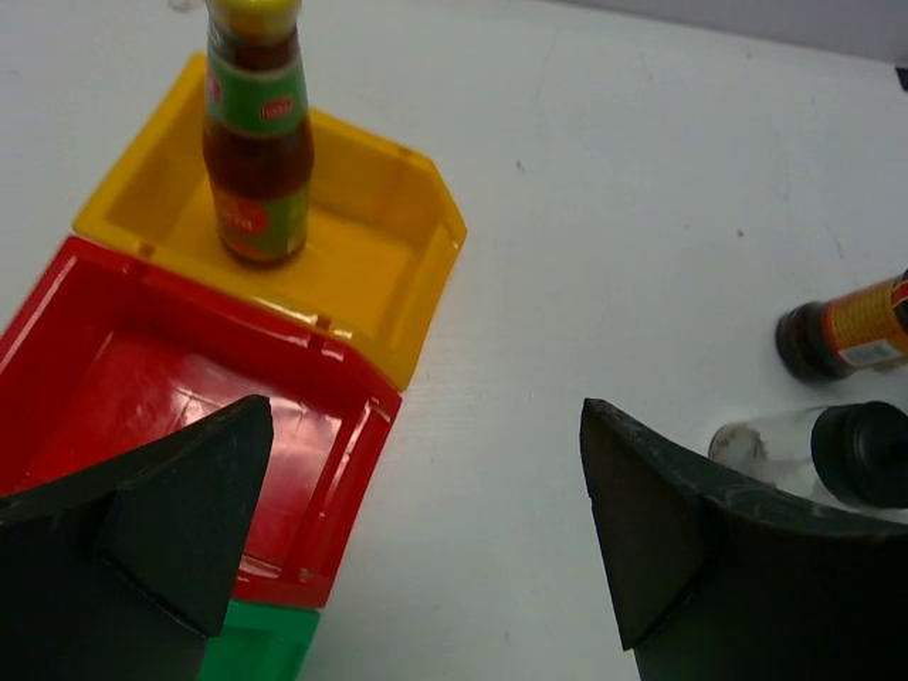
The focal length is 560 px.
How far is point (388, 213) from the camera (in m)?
0.359
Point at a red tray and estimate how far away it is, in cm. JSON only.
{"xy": [121, 351], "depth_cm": 31.5}
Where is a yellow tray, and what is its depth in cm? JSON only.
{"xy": [363, 284], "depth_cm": 36.7}
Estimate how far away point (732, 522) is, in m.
0.069
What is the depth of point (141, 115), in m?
0.357
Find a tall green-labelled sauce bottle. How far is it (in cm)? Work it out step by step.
Location: (257, 138)
Endpoints: (203, 131), (311, 131)
Apparent span = 311 − 203 = 108 px
Actual span ≈ 4.7 cm
Distance from the camera = focal length × actual span ÷ apparent span = 560 × 4.7 ÷ 108 = 24.4 cm
